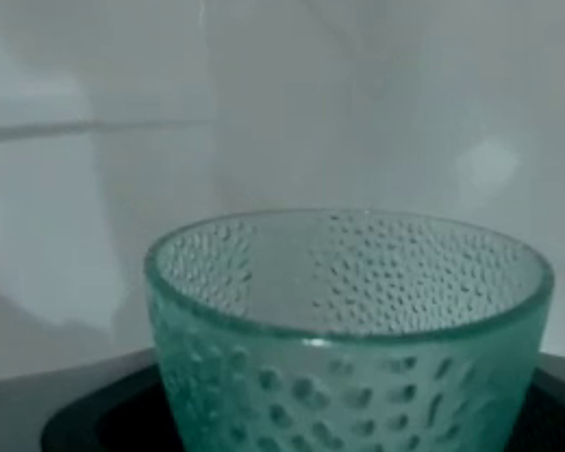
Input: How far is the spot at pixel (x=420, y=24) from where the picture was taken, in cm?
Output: Looks like 11.5 centimetres.
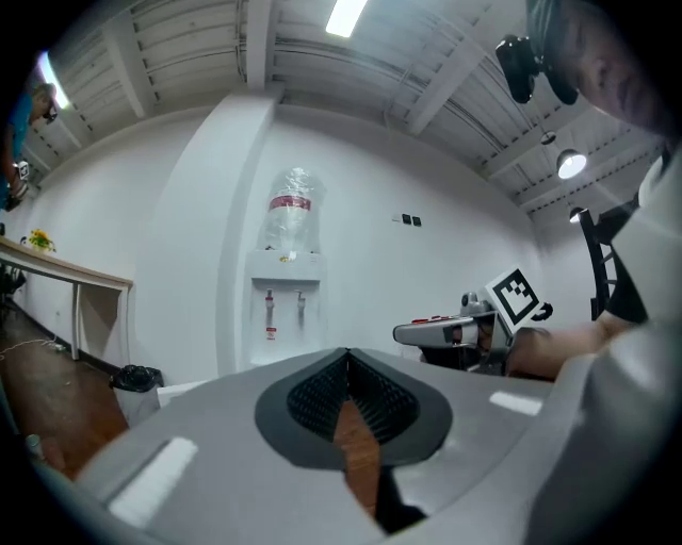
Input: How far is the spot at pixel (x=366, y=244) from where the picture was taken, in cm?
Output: Looks like 121.5 centimetres.
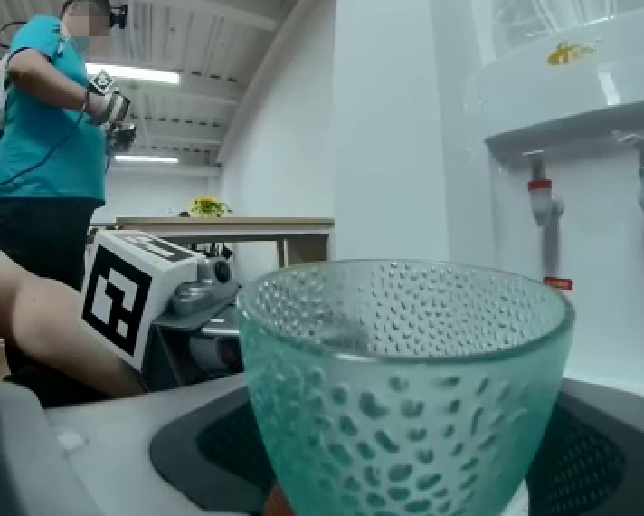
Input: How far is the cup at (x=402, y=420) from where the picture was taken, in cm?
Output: Looks like 3.8 centimetres.
